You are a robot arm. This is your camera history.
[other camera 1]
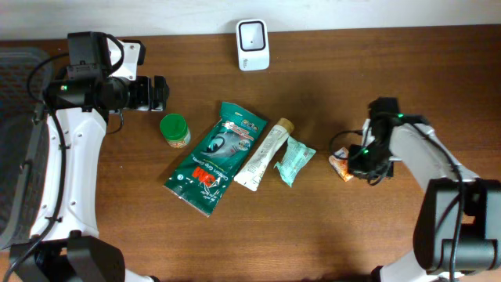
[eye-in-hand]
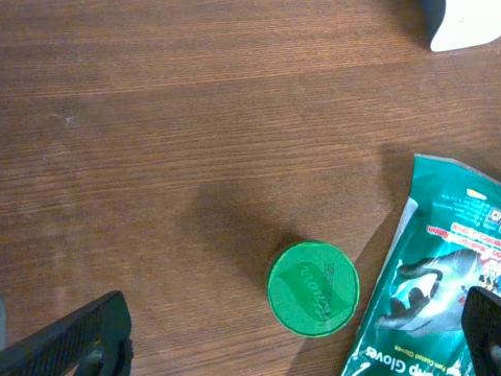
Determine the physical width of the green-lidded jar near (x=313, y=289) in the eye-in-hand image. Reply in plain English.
2.6in wide.
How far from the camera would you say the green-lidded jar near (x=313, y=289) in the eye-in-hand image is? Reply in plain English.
Close to 9.6in.
